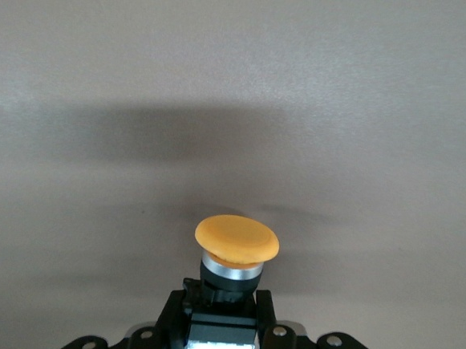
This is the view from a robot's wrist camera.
**Question:** Determine the physical width of the tiny orange-capped button. A rough figure will do. Say it as you would aloud.
**Answer:** Four centimetres

